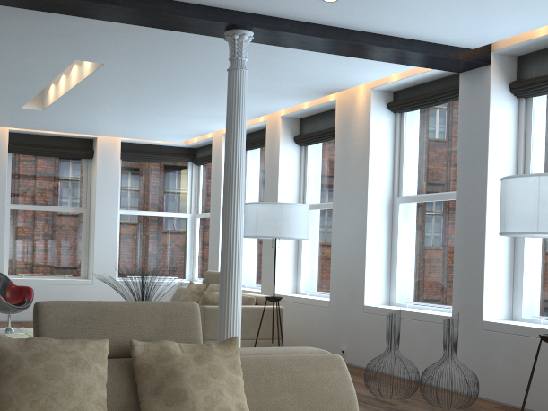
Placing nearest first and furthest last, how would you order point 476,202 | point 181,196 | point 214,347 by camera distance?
point 214,347, point 476,202, point 181,196

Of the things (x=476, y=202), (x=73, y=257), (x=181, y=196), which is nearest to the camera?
(x=476, y=202)

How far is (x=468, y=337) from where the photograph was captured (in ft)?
23.5

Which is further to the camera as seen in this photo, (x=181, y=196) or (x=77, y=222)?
(x=181, y=196)

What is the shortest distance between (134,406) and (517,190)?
2852 millimetres

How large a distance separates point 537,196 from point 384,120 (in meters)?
3.97

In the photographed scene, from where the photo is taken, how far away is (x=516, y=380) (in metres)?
6.64

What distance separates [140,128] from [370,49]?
5.80 meters

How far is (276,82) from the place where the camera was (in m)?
8.47

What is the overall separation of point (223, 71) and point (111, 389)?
16.8 ft

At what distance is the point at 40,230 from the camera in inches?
498

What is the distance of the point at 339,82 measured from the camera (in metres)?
8.43

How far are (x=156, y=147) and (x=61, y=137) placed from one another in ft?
5.38

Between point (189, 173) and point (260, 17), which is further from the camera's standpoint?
point (189, 173)

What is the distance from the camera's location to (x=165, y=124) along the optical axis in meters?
11.4

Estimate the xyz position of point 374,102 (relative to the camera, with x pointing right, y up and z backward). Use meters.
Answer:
(1.07, 1.10, -8.77)

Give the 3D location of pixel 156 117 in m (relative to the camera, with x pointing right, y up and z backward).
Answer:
(-1.59, 1.20, -10.76)

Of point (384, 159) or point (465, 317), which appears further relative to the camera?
point (384, 159)

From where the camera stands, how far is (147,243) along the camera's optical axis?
1348cm

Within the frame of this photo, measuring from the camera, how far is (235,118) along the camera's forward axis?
242 inches

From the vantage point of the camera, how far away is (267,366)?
12.5 feet

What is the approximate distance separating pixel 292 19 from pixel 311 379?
3294 millimetres

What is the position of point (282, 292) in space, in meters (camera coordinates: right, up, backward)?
(0.10, -1.14, -10.46)
